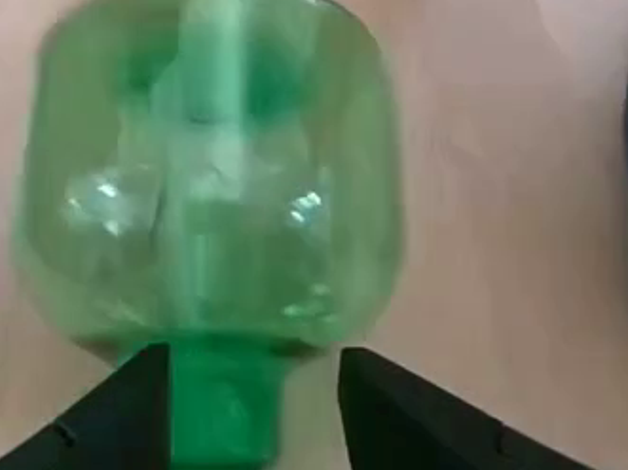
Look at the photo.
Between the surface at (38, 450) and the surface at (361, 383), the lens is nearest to the surface at (38, 450).
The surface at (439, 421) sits 3.1 inches from the camera.
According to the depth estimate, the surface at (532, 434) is 6.3 inches from the camera.
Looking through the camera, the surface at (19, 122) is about 8.6 inches away.
